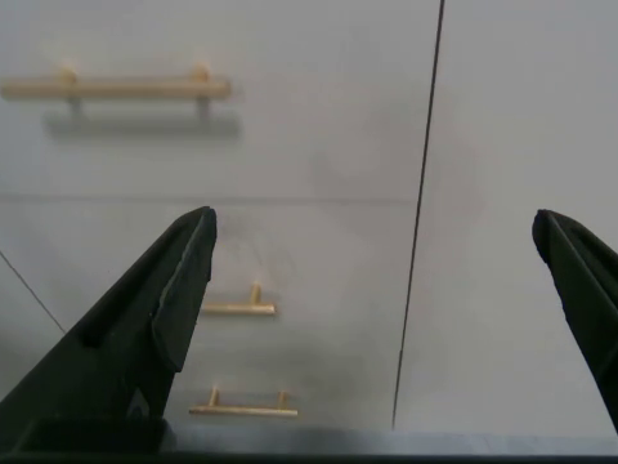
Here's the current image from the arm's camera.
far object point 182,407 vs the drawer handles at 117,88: point 182,407
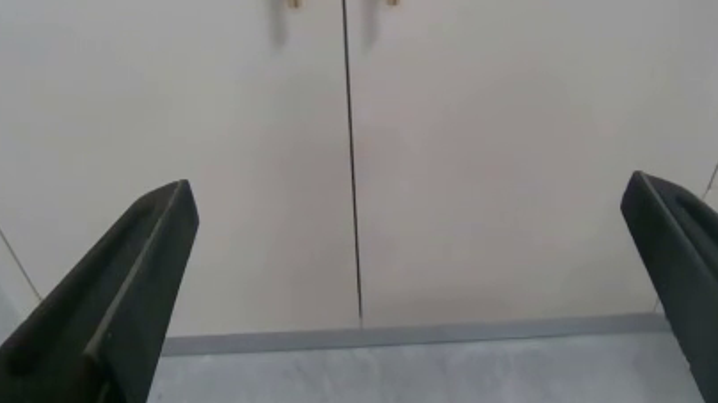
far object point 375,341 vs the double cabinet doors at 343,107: point 375,341
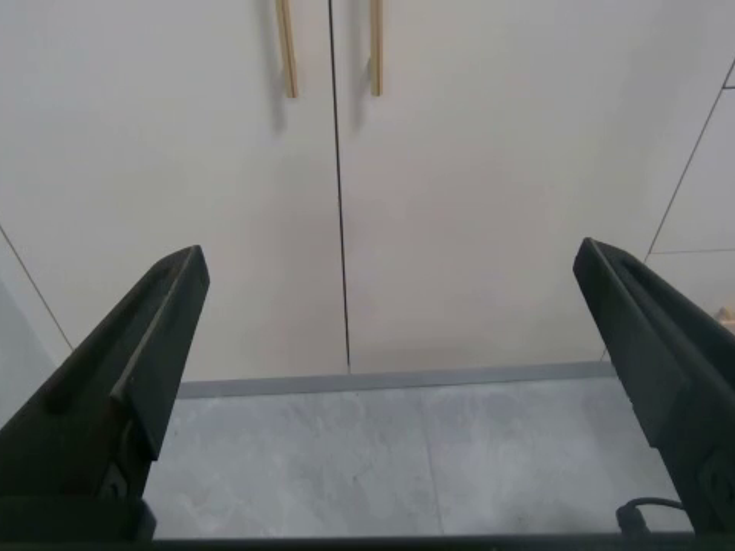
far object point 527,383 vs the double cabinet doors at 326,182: point 527,383
